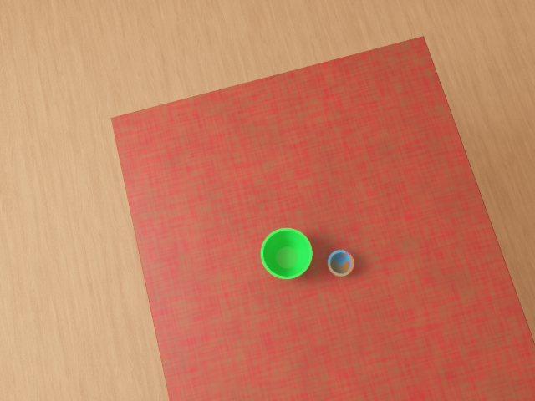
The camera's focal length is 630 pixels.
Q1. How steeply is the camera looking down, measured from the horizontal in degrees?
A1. 75

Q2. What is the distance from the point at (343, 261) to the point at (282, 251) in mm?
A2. 118

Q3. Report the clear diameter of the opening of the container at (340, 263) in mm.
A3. 40

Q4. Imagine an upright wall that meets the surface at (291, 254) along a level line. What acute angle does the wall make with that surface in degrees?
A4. 89

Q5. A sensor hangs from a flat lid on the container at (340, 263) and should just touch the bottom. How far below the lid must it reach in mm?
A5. 21

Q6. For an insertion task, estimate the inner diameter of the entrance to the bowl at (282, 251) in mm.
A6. 86

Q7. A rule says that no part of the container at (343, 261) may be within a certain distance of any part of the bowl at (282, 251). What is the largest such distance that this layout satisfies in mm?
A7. 35

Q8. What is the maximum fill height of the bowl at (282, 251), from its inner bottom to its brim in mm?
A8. 49

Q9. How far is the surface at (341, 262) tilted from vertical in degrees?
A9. 90

